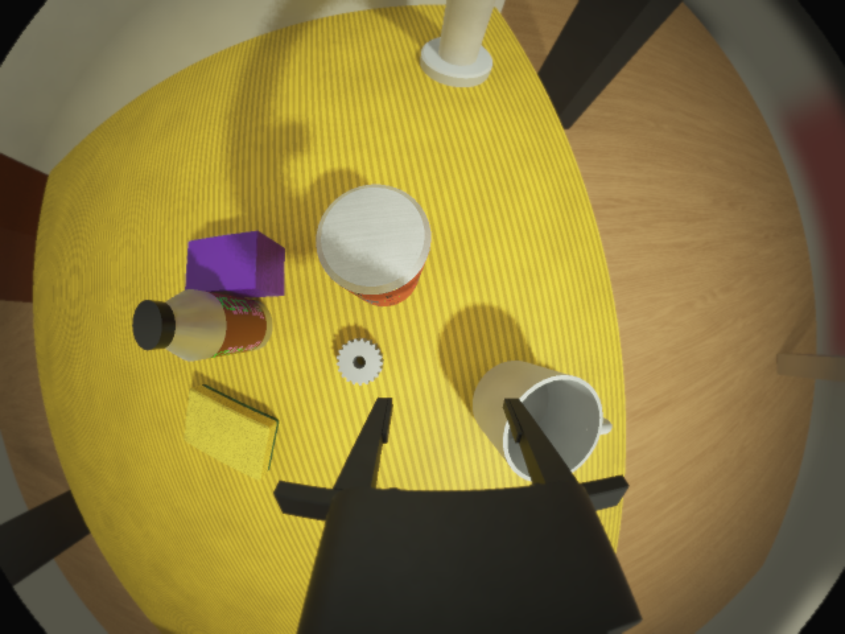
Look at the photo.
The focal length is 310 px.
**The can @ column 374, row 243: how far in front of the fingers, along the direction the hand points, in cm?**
6.6 centimetres

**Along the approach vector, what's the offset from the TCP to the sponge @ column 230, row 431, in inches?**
3.5 inches

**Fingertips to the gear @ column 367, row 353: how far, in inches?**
6.0 inches

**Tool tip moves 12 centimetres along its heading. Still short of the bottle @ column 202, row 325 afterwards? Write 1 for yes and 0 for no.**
0

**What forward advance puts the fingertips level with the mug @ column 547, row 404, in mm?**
142 millimetres

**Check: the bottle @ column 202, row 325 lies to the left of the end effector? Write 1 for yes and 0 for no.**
1

